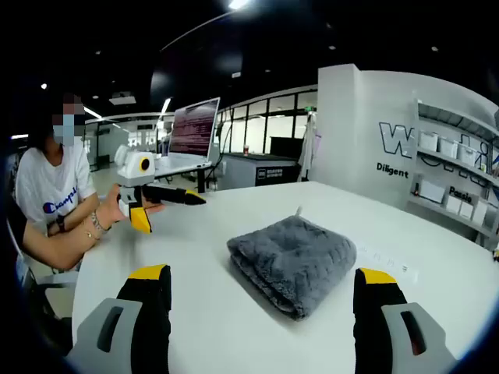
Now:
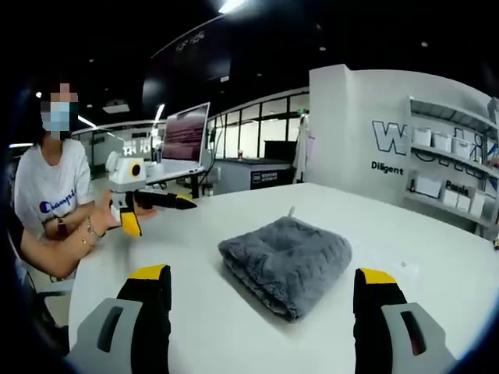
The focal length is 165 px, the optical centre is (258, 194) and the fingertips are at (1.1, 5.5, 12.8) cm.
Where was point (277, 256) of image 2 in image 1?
[285, 256]
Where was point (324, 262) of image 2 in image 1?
[330, 263]
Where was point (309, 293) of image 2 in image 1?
[315, 292]
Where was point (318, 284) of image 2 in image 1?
[324, 284]
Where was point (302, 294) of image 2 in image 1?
[309, 293]
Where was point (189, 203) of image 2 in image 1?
[199, 199]
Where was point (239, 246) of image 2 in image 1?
[248, 244]
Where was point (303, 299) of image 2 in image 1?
[310, 298]
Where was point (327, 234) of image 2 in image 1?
[333, 236]
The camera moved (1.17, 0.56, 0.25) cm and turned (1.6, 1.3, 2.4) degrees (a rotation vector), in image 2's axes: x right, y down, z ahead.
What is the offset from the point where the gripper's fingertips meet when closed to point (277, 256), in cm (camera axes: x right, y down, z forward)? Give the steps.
Same point in image 1: (285, 256)
Lens distortion: small
With the camera's turn undone = (285, 256) rotated by (-1.6, -1.3, -2.4) degrees = (284, 260)
Disparity in x = 284 - 277 = 7 px, too small to triangulate
Estimated depth ≈ 22.2 cm
Right of the camera ≈ 2.6 cm
Down from the camera ≈ 8.8 cm
From the fingertips = (right, down, depth) - fingertips = (2.6, 8.8, 22.2) - (1.1, 5.5, 12.8) = (1.5, 3.3, 9.4) cm
Is that point where the fingertips would close? no
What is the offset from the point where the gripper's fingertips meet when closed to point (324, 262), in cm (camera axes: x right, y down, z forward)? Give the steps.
Same point in image 1: (330, 263)
Lens distortion: too large to triangulate
Estimated depth ≈ 20.1 cm
Right of the camera ≈ 9.1 cm
Down from the camera ≈ 9.4 cm
From the fingertips = (right, down, depth) - fingertips = (9.1, 9.4, 20.1) - (1.1, 5.5, 12.8) = (8.0, 3.9, 7.3) cm
Is that point where the fingertips would close? no
